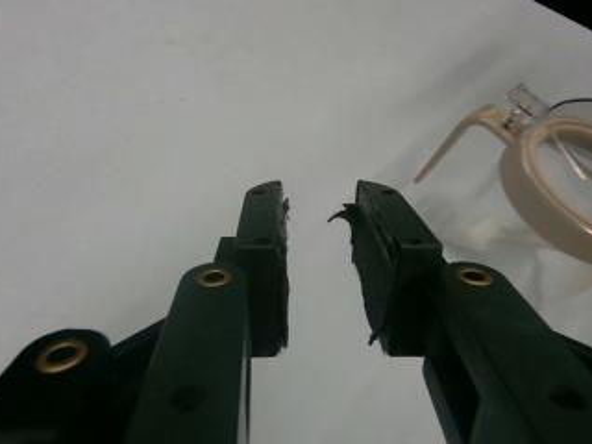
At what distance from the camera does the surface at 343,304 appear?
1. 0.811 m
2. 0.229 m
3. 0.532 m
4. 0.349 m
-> 2
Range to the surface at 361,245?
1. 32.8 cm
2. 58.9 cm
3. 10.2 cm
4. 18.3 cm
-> 3
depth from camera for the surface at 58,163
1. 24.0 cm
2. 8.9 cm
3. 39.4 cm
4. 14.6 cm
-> 1
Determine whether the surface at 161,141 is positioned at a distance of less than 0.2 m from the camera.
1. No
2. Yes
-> 1
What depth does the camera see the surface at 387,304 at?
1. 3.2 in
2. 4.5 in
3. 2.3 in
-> 1
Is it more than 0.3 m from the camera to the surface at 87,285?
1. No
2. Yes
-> 1
